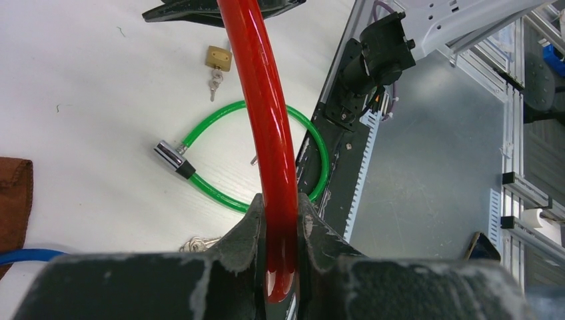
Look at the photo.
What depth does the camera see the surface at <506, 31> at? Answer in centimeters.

90.3 centimetres

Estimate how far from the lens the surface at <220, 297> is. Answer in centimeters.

3.7 centimetres

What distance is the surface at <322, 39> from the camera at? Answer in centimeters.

55.5 centimetres

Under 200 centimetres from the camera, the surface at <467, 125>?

yes

